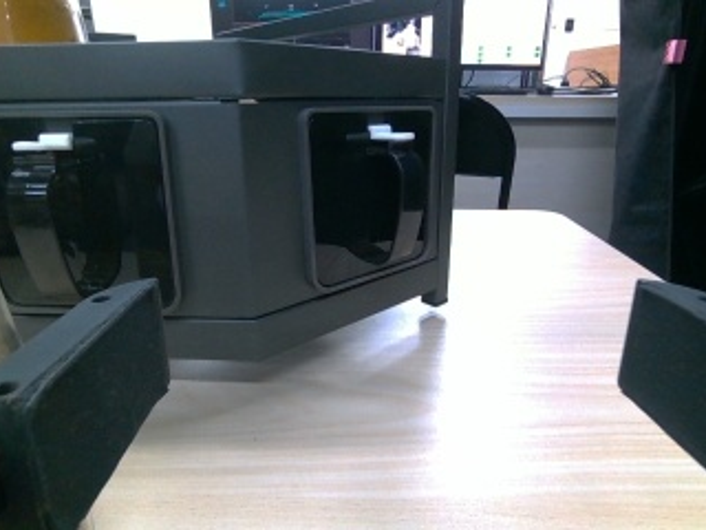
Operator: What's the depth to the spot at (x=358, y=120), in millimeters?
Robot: 206
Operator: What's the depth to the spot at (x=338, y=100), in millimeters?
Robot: 198
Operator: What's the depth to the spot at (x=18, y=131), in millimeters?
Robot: 183
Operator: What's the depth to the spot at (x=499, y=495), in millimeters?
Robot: 166
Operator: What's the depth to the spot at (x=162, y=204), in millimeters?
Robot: 184
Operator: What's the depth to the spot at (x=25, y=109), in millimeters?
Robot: 181
